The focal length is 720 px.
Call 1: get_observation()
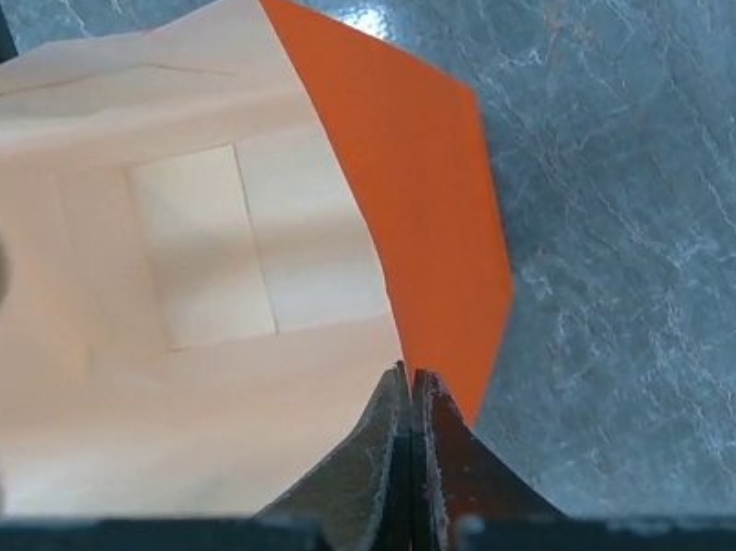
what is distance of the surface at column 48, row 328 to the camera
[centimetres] Depth: 24.2 cm.
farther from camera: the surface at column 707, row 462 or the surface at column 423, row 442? It's the surface at column 707, row 462.
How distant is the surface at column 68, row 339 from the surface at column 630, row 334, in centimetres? It comes to 30.2 cm.
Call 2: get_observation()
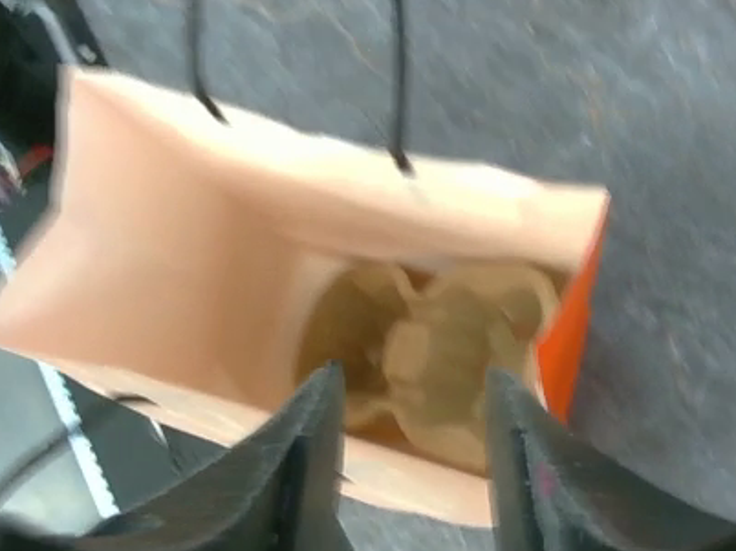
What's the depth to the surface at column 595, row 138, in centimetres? It's 49.7 cm away.
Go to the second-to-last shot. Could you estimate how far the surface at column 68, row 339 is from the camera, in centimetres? The depth is 24.8 cm.
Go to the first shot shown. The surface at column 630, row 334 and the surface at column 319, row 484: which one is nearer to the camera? I'd say the surface at column 319, row 484.
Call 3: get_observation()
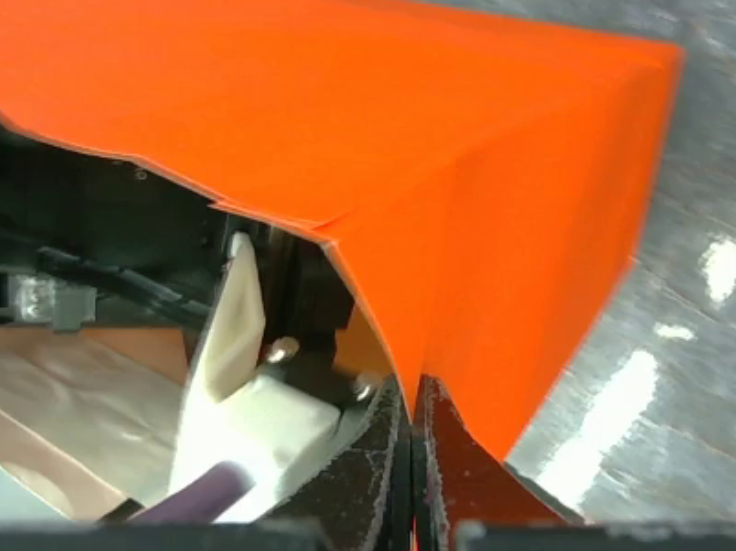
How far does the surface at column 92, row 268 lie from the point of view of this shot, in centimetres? Close to 18.2 cm.
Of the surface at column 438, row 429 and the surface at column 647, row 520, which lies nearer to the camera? It's the surface at column 438, row 429.
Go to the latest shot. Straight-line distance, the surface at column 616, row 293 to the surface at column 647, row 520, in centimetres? That's roughly 13.2 cm.
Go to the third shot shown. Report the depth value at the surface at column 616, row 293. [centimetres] About 37.9 cm from the camera.
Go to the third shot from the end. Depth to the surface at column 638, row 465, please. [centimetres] I'd estimate 41.7 cm.
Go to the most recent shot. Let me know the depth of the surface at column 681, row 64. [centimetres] Roughly 34.7 cm.
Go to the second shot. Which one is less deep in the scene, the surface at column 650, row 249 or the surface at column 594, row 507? Looks like the surface at column 594, row 507.
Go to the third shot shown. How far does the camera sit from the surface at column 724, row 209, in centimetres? The camera is 34.9 cm from the surface at column 724, row 209.
